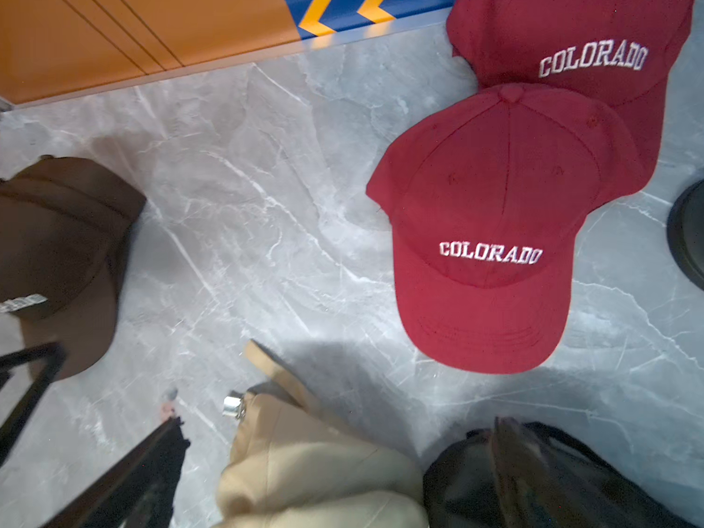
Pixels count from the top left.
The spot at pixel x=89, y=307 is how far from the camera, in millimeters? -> 391 mm
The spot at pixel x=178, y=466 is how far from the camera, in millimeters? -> 93 mm
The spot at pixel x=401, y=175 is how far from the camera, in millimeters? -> 286 mm
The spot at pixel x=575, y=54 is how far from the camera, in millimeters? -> 270 mm
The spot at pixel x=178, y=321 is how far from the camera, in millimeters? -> 393 mm
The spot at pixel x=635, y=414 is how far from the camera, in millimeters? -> 283 mm
